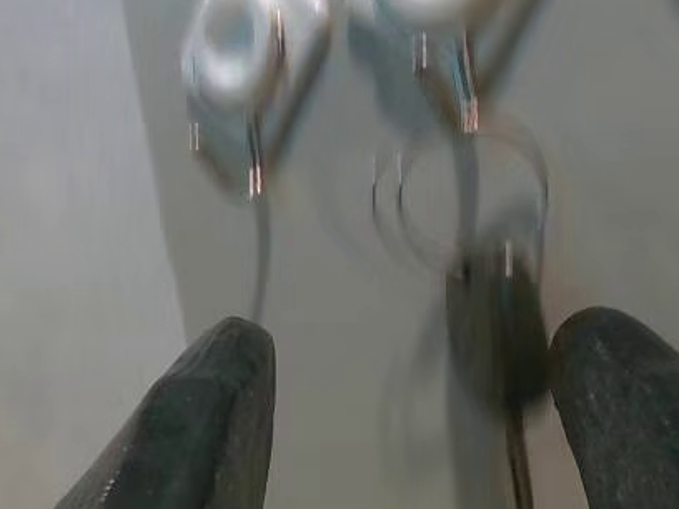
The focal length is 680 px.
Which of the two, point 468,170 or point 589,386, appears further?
point 468,170

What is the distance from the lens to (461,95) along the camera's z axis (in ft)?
0.441

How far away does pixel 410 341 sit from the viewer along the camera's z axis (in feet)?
0.489

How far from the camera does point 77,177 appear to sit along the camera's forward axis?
244 mm

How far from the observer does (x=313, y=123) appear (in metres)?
0.165

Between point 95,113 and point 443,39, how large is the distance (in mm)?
140

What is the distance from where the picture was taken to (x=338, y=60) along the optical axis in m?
0.157

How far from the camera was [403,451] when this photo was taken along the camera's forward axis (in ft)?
0.503

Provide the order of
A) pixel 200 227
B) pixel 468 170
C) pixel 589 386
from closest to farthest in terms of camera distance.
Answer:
pixel 589 386 < pixel 468 170 < pixel 200 227

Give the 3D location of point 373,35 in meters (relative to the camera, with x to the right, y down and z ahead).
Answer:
(0.008, -0.047, 0.149)

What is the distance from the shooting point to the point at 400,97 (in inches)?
5.72

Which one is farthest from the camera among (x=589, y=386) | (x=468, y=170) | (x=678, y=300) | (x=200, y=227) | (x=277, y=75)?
(x=200, y=227)

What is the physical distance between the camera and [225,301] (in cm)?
19.5

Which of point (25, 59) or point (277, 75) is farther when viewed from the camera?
point (25, 59)

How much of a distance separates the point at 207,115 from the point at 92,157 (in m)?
0.065

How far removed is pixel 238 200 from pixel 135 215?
0.053 metres

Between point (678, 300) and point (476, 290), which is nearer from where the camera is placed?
point (678, 300)

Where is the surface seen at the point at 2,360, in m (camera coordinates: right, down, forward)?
(-0.146, 0.046, 0.297)

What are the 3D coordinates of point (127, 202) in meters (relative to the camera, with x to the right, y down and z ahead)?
(-0.069, -0.017, 0.225)

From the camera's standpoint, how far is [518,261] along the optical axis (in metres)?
0.127

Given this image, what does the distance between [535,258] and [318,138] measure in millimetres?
63

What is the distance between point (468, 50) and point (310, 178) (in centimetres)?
5.1

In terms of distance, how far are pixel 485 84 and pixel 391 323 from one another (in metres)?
0.056
